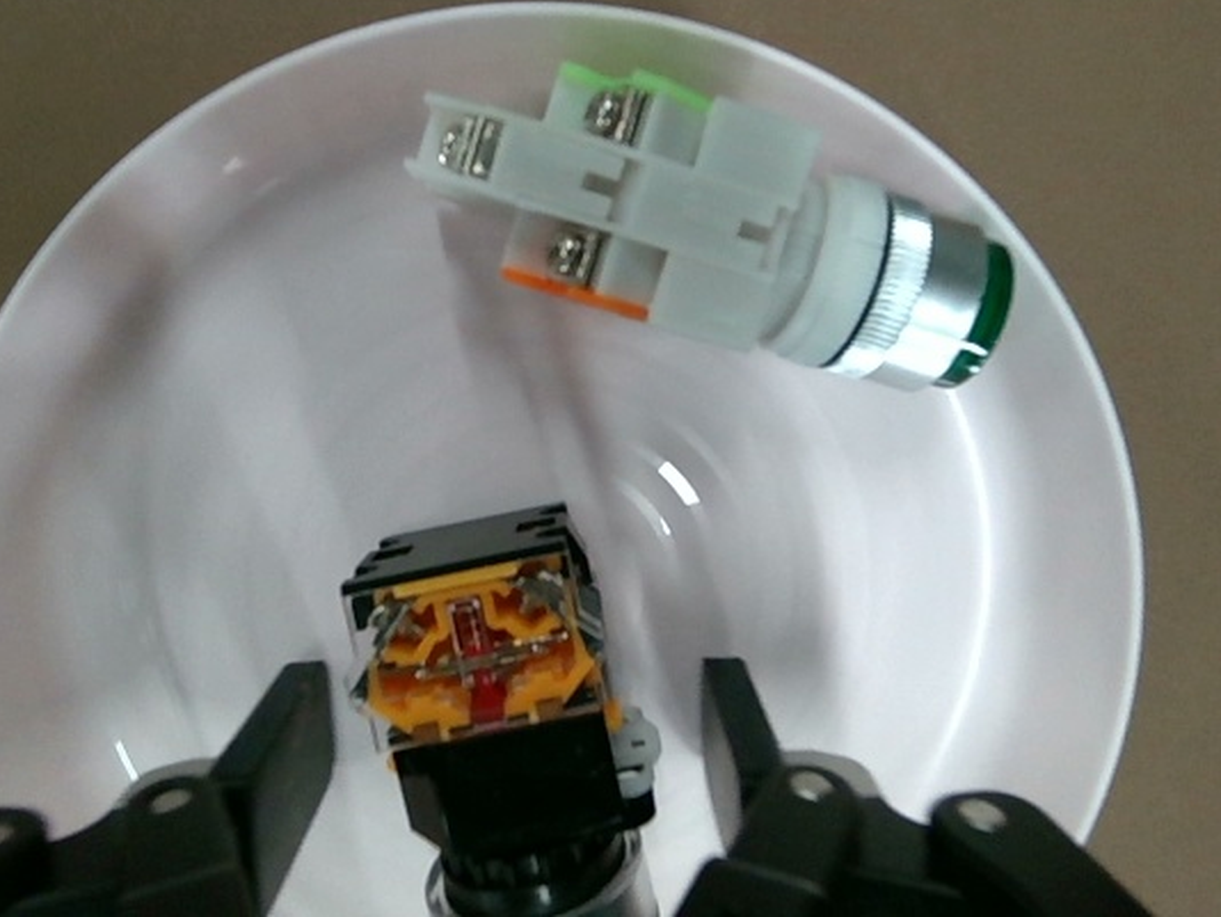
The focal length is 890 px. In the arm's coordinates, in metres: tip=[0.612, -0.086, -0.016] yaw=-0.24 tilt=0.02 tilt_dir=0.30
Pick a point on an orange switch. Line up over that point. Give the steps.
Orange switch: at (485, 673)
Where the gripper would land: (514, 694)
Gap right in the picture: about -0.002 m
Gap up in the picture: about 0.021 m
Picture right, in the arm's axes = (cos(yaw), sin(yaw)) = (cos(-0.24), sin(-0.24)) = (0.971, -0.238)
Picture up, in the arm's axes = (-sin(yaw), cos(yaw)) = (0.238, 0.971)
Move = gap right * picture right + gap up * picture up = -0.002 * (0.971, -0.238) + 0.021 * (0.238, 0.971) = (0.003, 0.021) m
New position = tip + move = (0.612, -0.086) + (0.003, 0.021) = (0.615, -0.065) m
Length of the move = sqrt(0.003^2 + 0.021^2) = 0.021 m
Lined up to begin with (within 0.02 m)? 0.021 >= 0.02, so no
